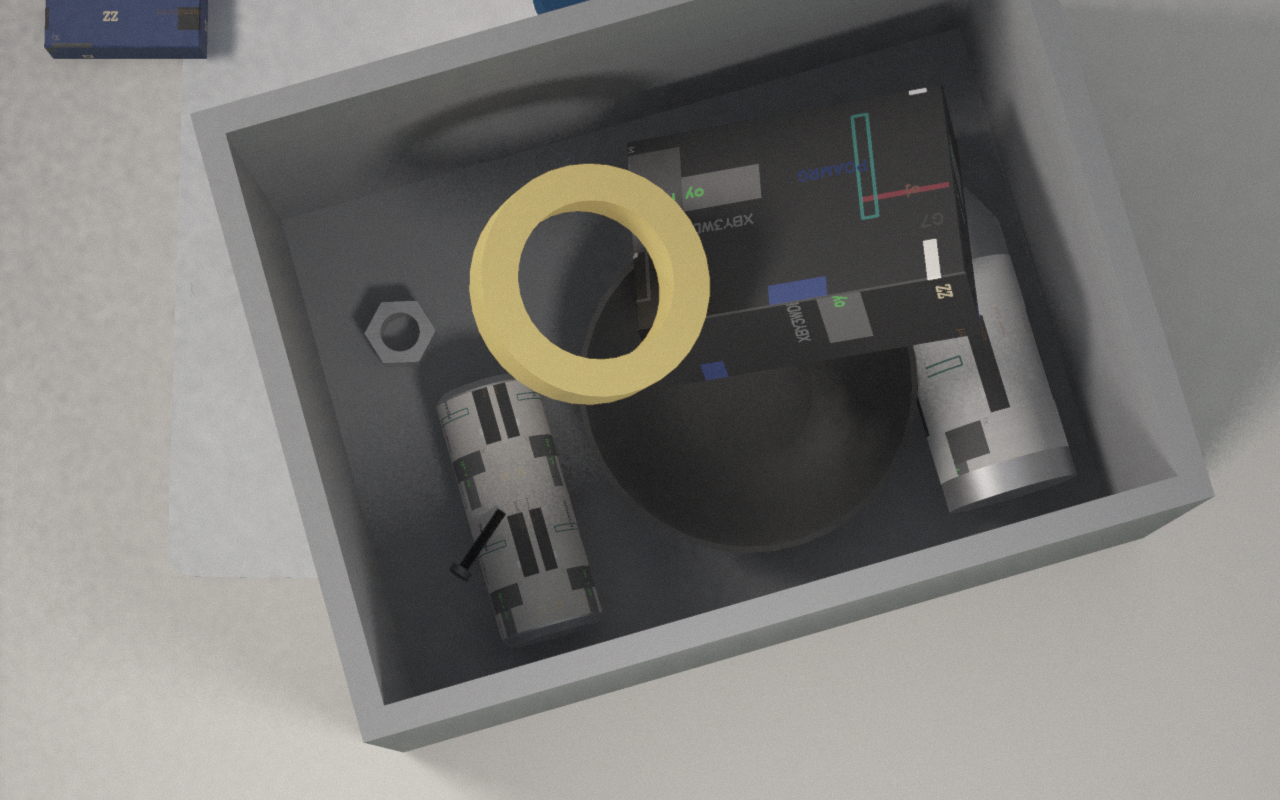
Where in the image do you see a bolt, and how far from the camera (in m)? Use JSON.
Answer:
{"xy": [477, 547], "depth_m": 1.602}

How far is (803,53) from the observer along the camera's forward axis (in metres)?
1.65

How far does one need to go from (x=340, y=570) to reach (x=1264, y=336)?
53.0 centimetres

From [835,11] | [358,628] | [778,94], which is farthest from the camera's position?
[778,94]

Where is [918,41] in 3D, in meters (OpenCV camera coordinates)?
(0.148, -0.190, 1.694)

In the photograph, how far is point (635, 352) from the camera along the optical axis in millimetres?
1495

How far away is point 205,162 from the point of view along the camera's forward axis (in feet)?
4.81

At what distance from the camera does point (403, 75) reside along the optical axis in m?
1.47

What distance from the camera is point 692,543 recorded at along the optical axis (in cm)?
166.0

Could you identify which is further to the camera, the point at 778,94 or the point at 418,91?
the point at 778,94

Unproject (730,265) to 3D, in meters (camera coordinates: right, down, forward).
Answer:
(0.044, -0.065, 1.541)

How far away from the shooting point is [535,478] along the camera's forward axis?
161.5 cm

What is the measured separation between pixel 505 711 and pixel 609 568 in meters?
0.15

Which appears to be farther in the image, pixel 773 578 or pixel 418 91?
pixel 773 578

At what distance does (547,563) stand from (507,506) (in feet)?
0.12

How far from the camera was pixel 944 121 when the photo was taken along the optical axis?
155.8cm

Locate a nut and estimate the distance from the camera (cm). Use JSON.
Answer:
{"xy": [391, 314], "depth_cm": 166.0}

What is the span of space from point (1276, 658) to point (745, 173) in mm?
380

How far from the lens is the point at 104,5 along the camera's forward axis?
1675 millimetres
